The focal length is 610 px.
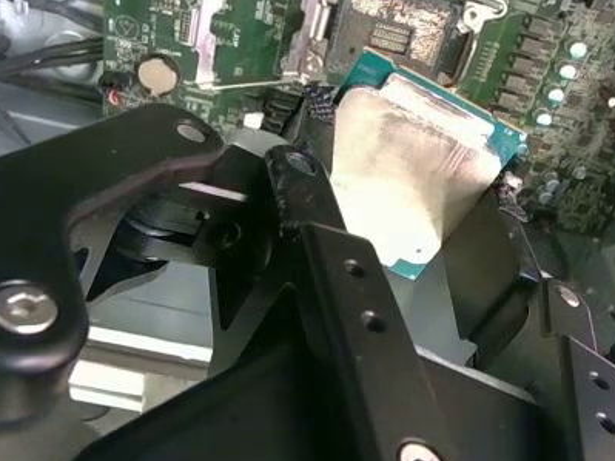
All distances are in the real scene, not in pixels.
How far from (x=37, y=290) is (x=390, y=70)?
0.092m

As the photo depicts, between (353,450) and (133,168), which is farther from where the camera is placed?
(133,168)

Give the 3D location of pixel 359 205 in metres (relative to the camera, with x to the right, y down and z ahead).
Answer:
(0.013, -0.006, 0.151)

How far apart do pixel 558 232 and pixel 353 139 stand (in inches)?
10.48

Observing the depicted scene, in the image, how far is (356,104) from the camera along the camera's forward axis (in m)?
0.135

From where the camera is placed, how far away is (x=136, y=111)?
0.338 ft

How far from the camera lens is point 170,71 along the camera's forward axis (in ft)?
1.060

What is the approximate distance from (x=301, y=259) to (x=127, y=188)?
0.086 ft

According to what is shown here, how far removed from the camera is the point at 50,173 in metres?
0.082

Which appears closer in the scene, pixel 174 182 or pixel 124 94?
pixel 174 182

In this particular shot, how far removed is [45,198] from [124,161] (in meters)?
0.015

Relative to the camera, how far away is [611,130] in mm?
320

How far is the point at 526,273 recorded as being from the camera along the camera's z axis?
0.120 meters

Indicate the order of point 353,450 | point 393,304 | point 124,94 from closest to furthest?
1. point 353,450
2. point 393,304
3. point 124,94

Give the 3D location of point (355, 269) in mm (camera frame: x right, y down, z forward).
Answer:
(7, 6, 88)

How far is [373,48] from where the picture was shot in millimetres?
306

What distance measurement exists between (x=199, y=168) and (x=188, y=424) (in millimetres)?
48

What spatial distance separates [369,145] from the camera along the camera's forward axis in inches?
5.56

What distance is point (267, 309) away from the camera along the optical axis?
9.6 cm

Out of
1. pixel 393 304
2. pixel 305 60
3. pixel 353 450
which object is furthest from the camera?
pixel 305 60

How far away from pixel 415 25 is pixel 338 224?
22.6cm

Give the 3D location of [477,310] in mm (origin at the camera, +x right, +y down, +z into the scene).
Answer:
(37, 17, 130)
